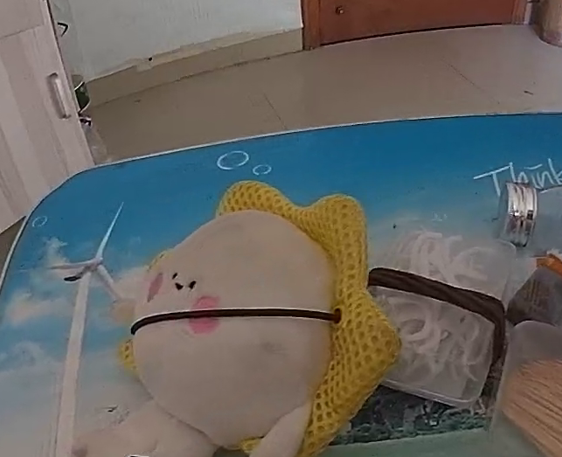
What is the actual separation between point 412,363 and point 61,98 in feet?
3.17

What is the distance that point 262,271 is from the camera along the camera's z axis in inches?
6.60

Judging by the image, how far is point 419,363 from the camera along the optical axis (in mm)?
177

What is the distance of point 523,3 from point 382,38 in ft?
1.97

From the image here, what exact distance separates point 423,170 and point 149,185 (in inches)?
6.41

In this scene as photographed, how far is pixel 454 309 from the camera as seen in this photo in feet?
0.60

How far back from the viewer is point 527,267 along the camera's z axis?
0.23m

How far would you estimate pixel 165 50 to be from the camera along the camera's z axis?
1562 mm

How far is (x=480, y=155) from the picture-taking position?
1.019 feet

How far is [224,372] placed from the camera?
155mm

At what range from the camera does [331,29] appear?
1.68m

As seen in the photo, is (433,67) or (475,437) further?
(433,67)

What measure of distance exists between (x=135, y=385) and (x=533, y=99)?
4.930 feet

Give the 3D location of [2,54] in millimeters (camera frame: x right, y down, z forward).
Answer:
(-496, -316, 821)

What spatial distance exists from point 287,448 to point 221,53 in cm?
159.7

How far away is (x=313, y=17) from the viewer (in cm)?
163.6

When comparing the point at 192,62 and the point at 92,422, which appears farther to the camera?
the point at 192,62

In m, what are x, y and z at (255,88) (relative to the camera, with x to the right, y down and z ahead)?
(-0.082, -0.406, 1.530)

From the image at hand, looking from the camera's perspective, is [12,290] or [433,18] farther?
[433,18]

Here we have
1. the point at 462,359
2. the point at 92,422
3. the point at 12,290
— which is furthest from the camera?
the point at 12,290

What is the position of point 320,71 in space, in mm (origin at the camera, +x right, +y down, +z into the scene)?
(105, -478, 1581)

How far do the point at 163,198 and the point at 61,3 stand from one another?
1.30 m

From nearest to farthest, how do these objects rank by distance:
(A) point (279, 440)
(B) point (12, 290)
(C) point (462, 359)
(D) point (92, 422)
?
1. (A) point (279, 440)
2. (C) point (462, 359)
3. (D) point (92, 422)
4. (B) point (12, 290)
